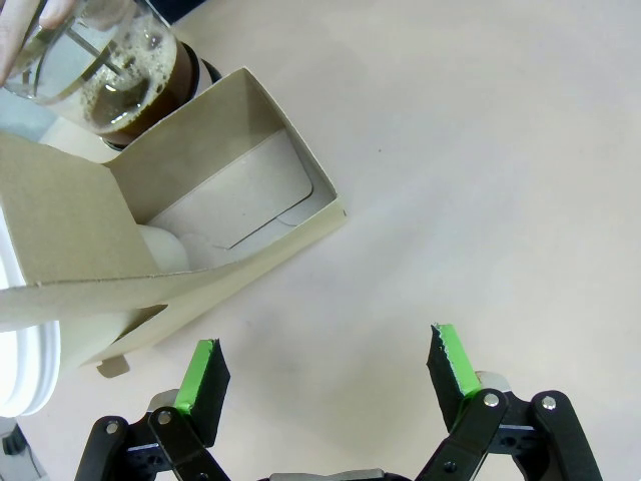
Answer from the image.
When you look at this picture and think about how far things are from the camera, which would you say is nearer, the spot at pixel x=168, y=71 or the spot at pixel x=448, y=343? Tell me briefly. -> The spot at pixel x=448, y=343, it seems.
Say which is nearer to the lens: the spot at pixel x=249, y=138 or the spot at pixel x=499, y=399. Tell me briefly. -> The spot at pixel x=499, y=399, it seems.
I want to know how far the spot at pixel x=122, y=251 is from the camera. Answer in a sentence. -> I'd estimate 0.140m.
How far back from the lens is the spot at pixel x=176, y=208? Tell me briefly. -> Depth: 0.259m.
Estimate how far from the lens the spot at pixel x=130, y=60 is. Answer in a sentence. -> Its depth is about 0.163m.
